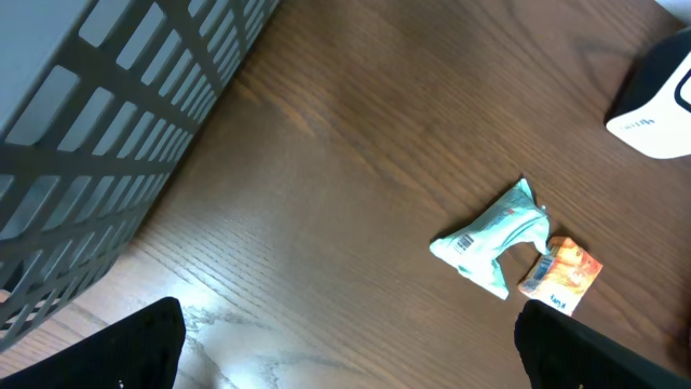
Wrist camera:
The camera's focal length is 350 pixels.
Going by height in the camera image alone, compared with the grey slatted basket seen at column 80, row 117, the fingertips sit lower.
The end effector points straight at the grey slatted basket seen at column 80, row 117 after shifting 9.8 centimetres to the left and 4.2 centimetres up.
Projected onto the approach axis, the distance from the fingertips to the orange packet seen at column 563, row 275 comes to 21.6 centimetres.
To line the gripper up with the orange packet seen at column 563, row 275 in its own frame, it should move 22.3 centimetres to the right and 16.0 centimetres down.
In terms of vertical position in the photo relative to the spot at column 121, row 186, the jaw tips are further down.
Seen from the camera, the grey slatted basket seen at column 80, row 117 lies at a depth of 12.8 centimetres.
